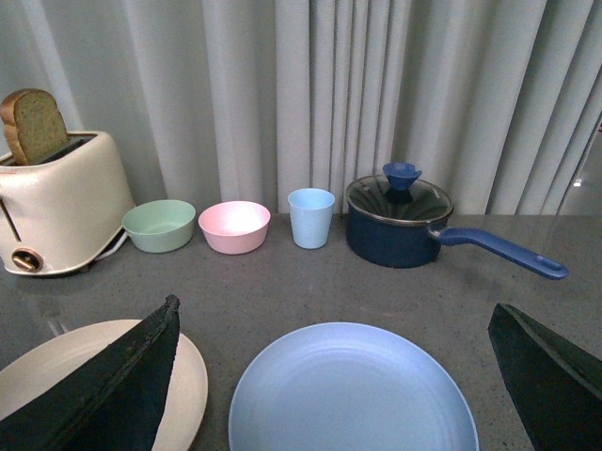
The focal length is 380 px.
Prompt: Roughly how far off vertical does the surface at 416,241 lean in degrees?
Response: 5

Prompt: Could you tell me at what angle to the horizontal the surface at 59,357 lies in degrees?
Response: 32

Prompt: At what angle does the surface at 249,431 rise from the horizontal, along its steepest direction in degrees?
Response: 37

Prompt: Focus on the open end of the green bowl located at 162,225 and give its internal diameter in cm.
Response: 11

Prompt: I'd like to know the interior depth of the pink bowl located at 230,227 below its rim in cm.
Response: 4

